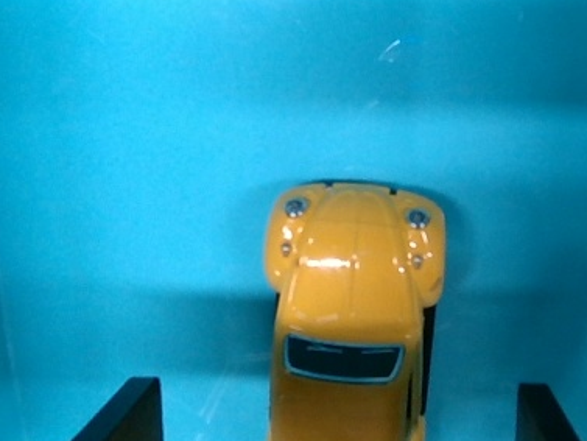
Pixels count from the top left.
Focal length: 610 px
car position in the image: [343, 323]
